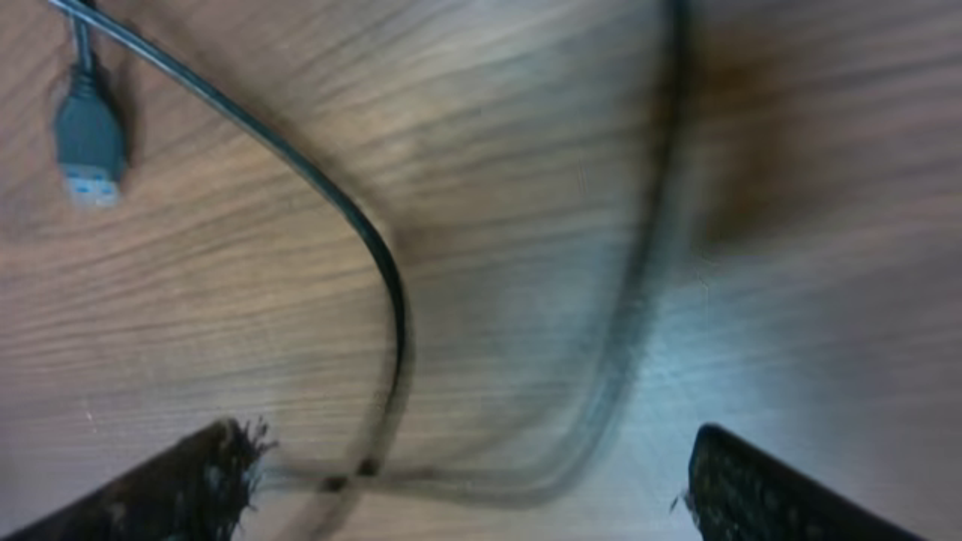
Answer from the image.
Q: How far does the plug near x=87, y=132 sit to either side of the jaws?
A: left: 11.7 cm
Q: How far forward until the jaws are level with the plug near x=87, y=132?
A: 7.6 cm
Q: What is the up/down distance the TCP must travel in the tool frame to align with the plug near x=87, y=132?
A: up: 4.8 cm
